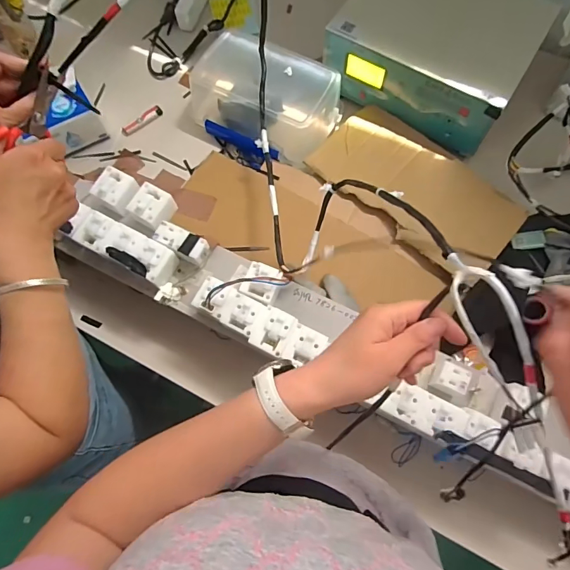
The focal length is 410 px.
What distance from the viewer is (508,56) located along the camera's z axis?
0.89m

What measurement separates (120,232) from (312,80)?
42.1 centimetres

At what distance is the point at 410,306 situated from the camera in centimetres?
33.0

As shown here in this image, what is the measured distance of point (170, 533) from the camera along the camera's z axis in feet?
0.86

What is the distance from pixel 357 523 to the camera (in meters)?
0.33

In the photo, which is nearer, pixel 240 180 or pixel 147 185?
pixel 147 185

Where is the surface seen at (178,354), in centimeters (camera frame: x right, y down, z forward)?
(-17.0, 11.3, 65.6)

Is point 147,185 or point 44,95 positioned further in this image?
point 147,185

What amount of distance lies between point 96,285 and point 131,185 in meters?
0.19

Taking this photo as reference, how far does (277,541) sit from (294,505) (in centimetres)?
6.5

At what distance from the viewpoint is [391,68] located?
66.8 centimetres

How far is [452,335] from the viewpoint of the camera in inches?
12.85

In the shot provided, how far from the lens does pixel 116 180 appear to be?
0.59 meters

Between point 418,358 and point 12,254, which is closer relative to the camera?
point 418,358

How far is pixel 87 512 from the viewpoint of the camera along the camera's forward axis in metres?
0.33

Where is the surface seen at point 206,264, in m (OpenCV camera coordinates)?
(-0.115, -0.030, 0.603)

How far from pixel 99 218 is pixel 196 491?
39.6cm

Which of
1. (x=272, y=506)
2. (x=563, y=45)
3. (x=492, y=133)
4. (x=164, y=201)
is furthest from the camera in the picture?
(x=492, y=133)

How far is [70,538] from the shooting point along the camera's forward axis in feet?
1.02

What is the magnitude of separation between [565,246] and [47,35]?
73.6cm

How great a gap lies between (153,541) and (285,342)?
28.7cm

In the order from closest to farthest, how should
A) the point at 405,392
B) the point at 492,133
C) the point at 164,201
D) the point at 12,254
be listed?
the point at 12,254 → the point at 405,392 → the point at 164,201 → the point at 492,133

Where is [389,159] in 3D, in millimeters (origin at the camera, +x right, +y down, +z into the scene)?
(182, -218, 706)
